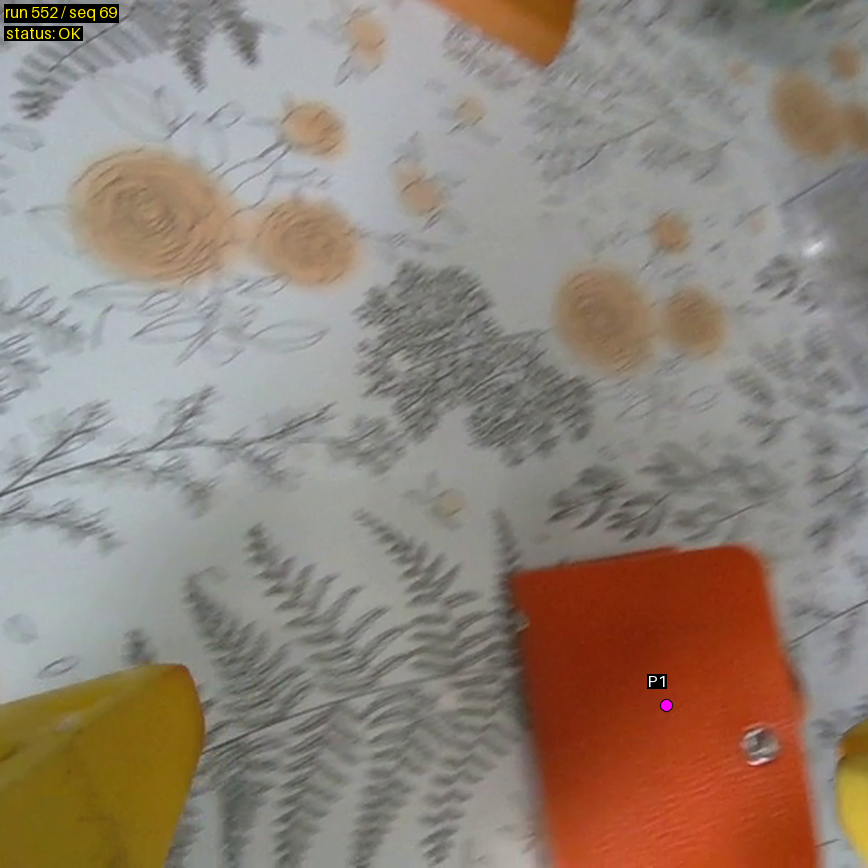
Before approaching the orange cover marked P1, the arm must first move 0.034m to the right and 0.081m down.
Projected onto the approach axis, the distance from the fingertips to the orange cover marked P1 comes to 0.073m.
